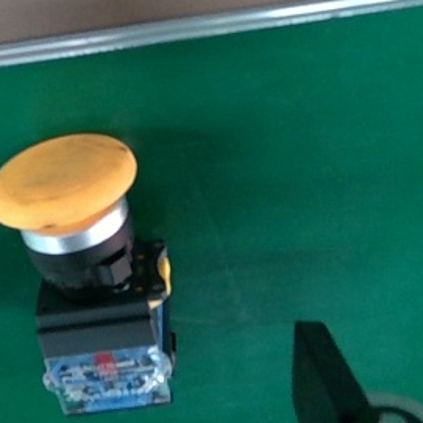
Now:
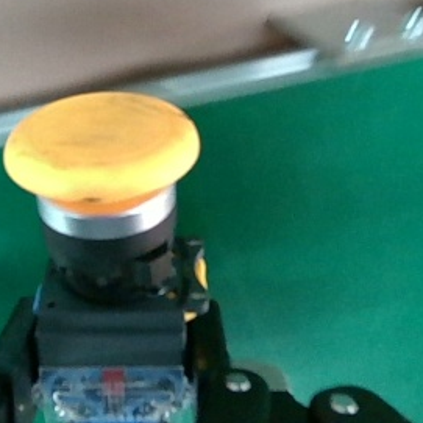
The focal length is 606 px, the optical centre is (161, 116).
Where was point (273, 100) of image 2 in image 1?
out of view
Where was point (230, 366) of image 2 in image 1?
on the gripper
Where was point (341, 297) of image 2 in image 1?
out of view
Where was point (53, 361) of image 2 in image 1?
moved
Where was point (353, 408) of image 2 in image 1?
on the gripper
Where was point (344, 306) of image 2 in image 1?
out of view
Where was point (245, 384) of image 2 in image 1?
on the gripper
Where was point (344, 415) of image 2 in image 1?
on the gripper
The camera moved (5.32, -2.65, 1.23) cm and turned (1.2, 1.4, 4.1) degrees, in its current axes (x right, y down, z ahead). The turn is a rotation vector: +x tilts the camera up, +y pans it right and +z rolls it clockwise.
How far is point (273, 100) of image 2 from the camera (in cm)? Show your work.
Same point in image 1: out of view, so can't triangulate
Depth ~ 15.0 cm
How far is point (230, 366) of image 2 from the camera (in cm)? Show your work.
Same point in image 1: it moves with the camera, so can't triangulate
Depth ~ 12.6 cm
